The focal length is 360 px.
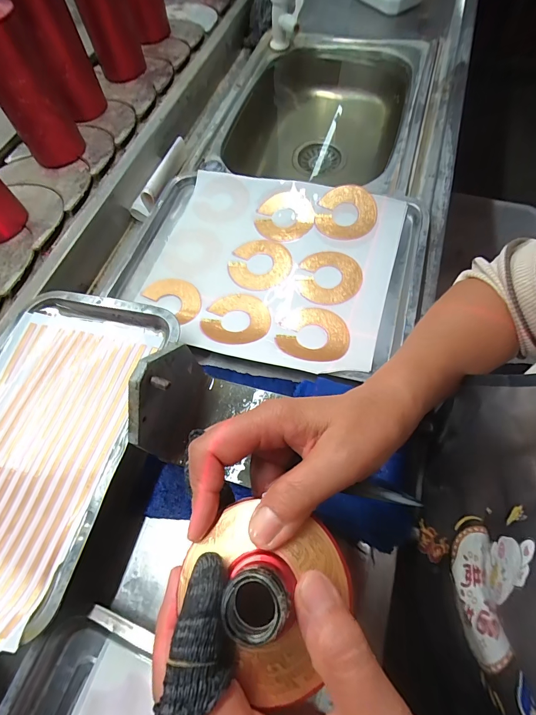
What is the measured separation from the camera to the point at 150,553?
338mm

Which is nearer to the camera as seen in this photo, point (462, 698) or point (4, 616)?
point (4, 616)

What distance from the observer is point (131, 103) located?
0.636 metres

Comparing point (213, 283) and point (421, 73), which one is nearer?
point (213, 283)

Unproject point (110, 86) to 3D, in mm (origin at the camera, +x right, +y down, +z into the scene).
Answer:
(-298, -513, 674)

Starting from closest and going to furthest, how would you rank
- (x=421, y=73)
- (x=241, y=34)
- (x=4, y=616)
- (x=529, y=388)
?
(x=529, y=388) → (x=4, y=616) → (x=421, y=73) → (x=241, y=34)

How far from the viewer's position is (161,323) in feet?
1.252

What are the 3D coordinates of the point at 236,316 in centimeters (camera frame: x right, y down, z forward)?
(-3.9, -5.2, 44.2)

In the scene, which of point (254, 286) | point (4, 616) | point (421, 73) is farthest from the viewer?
point (421, 73)

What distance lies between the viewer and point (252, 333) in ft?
1.385

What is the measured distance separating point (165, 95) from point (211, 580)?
768 mm

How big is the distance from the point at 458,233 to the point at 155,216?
949 millimetres

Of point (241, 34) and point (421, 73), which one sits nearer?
point (421, 73)

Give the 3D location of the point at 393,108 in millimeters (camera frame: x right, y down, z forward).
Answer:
(236, -468, 668)

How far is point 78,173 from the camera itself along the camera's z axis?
1.832ft

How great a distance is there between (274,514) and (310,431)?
45 millimetres

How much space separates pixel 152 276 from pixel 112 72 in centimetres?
51.0

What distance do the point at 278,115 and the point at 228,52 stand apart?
0.696 ft

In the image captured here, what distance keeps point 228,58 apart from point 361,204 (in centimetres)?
54.2

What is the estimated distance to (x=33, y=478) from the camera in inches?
12.85

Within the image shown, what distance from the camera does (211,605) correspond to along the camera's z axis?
0.147m

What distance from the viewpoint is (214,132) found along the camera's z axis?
24.34 inches

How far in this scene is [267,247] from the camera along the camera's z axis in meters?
0.487
